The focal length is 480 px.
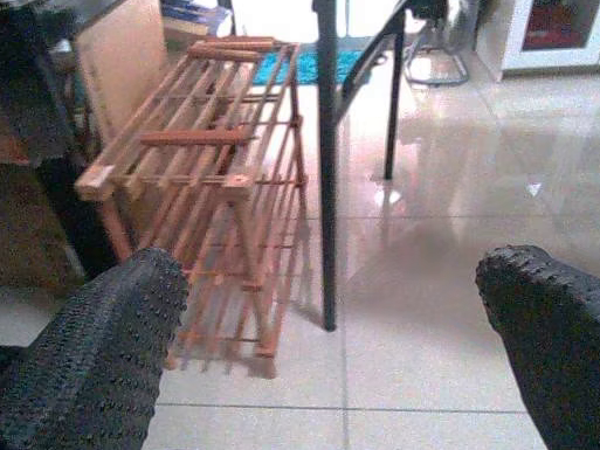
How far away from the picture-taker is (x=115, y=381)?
0.07 metres

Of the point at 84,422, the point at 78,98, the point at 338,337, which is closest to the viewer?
the point at 84,422

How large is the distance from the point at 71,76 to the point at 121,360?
660 millimetres

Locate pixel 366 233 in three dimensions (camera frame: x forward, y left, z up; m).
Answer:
(1.139, -0.159, -0.020)

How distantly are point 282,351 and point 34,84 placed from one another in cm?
60.1

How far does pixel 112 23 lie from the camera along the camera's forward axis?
0.77 metres

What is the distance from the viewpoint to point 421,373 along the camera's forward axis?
33.49 inches

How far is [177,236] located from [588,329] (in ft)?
2.56

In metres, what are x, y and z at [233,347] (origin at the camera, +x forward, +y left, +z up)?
(0.911, 0.127, -0.236)

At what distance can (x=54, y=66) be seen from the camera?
22.75 inches

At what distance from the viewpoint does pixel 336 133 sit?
684mm

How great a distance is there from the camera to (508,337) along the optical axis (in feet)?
0.30

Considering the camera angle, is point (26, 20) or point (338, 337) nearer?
point (26, 20)

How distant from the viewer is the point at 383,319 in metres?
0.94

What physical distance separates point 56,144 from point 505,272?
2.091ft

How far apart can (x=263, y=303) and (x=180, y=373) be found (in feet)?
0.86

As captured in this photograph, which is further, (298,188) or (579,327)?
(298,188)

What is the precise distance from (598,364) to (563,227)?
1.19 m

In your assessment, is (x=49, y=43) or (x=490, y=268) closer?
(x=490, y=268)

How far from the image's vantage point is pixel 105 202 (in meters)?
0.64

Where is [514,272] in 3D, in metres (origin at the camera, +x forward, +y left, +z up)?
(0.086, -0.038, -0.009)

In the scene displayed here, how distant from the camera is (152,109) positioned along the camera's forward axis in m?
0.79

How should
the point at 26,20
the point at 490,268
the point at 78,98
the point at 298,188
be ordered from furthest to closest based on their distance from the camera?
the point at 298,188, the point at 78,98, the point at 26,20, the point at 490,268
